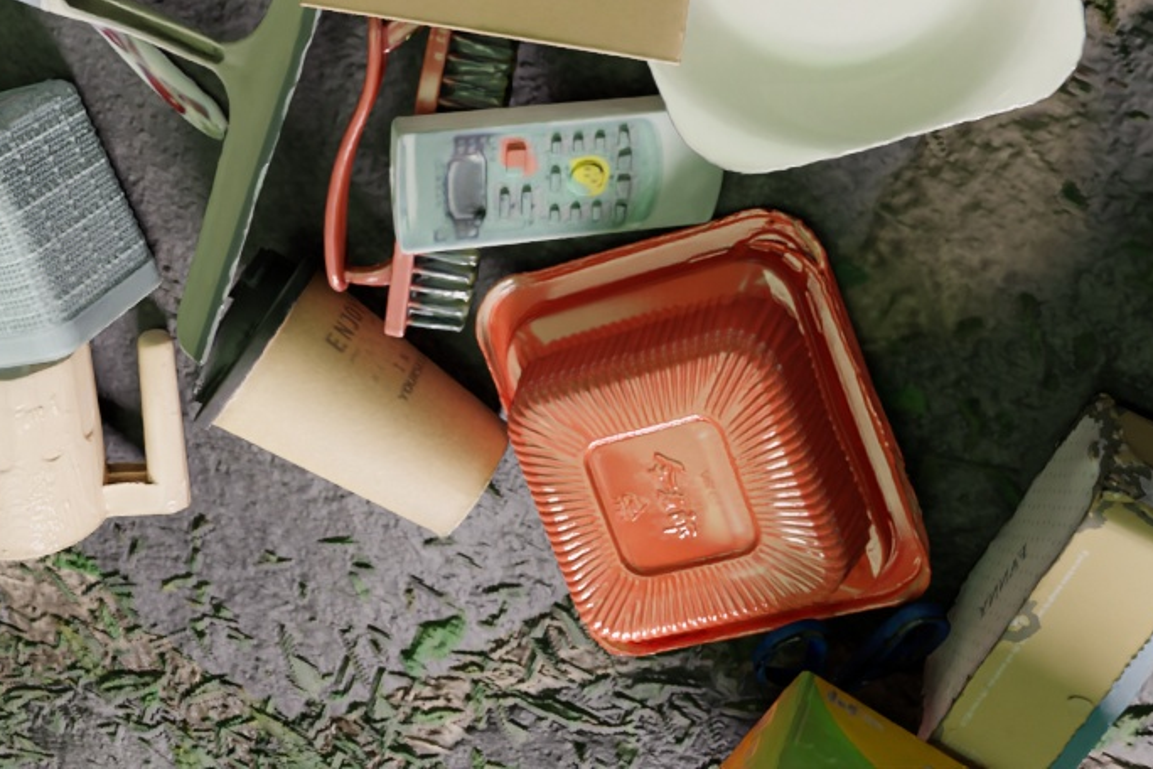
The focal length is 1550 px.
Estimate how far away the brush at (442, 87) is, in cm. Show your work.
Edges: (444, 28), (388, 335)
Actual size across the view ≈ 13.2 cm
Size in pixels = √((444 - 388)² + (335 - 28)²) = 312 px
Depth = focal length × actual size / size in pixels = 1550 × 13.2 / 312 = 65.6 cm
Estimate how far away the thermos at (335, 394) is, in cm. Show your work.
Edges: (218, 330), (500, 463)
Actual size across the view ≈ 14.3 cm
Size in pixels = √((500 - 218)² + (463 - 330)²) = 312 px
Depth = focal length × actual size / size in pixels = 1550 × 14.3 / 312 = 71.0 cm
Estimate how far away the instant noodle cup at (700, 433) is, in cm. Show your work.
Edges: (637, 243), (763, 633)
Actual size across the view ≈ 17.3 cm
Size in pixels = √((763 - 637)² + (633 - 243)²) = 410 px
Depth = focal length × actual size / size in pixels = 1550 × 17.3 / 410 = 65.4 cm
